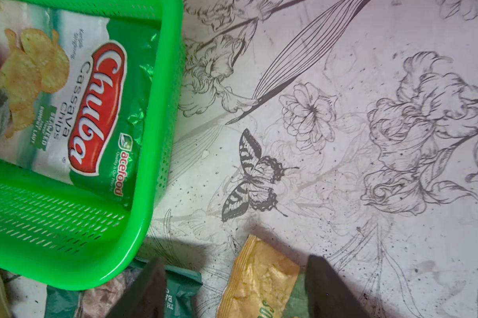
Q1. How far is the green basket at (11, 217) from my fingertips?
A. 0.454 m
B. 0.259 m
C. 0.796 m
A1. B

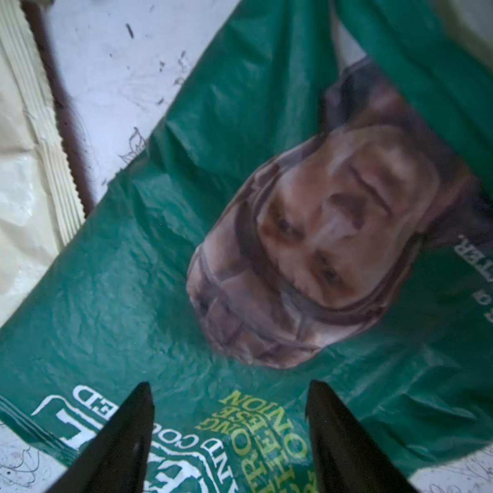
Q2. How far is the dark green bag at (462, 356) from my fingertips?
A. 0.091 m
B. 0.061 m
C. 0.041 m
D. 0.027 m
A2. A

